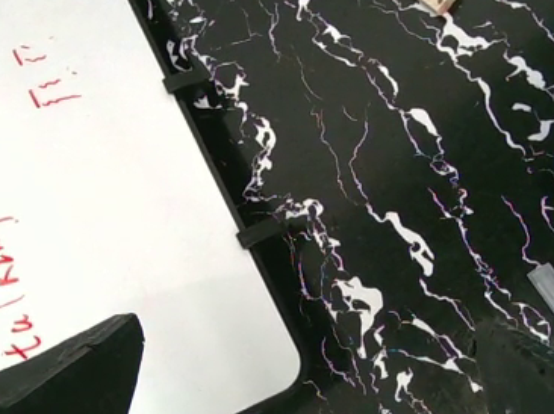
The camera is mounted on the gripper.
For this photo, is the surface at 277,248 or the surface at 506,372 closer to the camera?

Closer: the surface at 506,372

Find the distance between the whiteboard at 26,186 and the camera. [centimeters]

That's 43.9 cm.

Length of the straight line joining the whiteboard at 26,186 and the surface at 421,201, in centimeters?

Somewhere around 28.2 cm.

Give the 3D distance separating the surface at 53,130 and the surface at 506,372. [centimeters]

It comes to 41.3 cm.

